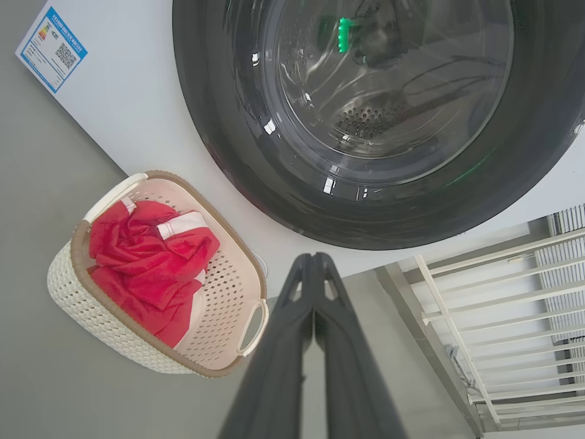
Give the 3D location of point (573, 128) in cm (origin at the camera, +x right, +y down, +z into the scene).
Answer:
(31.6, -10.2, 30.6)

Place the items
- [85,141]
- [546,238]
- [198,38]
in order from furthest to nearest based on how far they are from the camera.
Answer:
[546,238]
[85,141]
[198,38]

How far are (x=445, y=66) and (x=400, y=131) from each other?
9.7cm

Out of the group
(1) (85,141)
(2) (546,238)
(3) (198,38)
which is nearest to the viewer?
(3) (198,38)

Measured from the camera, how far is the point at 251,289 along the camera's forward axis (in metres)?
0.568

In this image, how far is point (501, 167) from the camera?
356mm

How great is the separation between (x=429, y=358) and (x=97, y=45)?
1931 mm

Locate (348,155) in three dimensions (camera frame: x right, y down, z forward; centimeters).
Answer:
(8.6, -9.9, 45.6)

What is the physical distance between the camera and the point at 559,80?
11.48 inches

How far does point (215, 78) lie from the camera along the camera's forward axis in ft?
1.251

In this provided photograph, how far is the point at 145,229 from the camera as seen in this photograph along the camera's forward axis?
0.458m

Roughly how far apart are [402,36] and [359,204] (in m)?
0.226

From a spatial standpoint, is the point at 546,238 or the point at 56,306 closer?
the point at 56,306

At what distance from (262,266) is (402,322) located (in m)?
1.274

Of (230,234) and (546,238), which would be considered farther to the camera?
(546,238)

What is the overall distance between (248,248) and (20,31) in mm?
543

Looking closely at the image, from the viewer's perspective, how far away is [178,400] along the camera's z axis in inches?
19.99

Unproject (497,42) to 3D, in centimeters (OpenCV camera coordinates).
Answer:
(23.3, -20.1, 31.4)

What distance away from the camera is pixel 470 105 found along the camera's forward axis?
363mm

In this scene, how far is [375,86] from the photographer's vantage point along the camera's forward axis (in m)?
0.400

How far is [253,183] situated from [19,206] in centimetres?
32.6

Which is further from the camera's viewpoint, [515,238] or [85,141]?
[515,238]

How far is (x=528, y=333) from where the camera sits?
154.3cm
